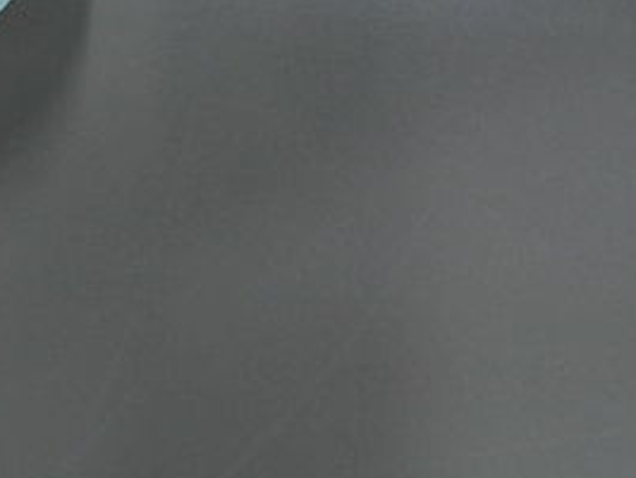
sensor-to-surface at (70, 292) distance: 32.7 centimetres
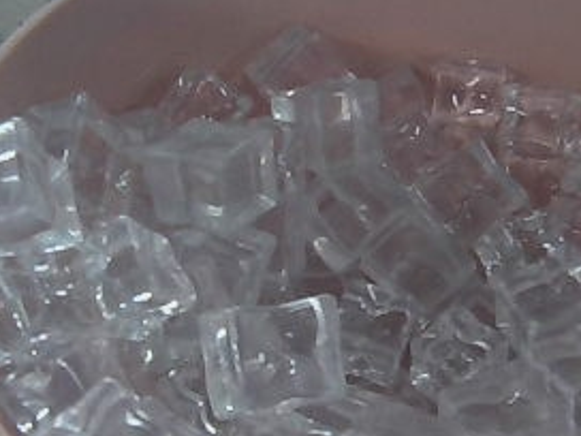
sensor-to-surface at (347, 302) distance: 25.0 centimetres
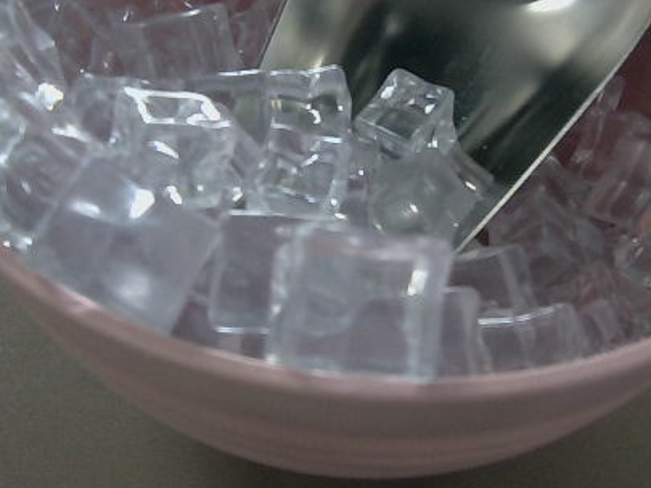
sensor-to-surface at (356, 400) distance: 11.9 centimetres
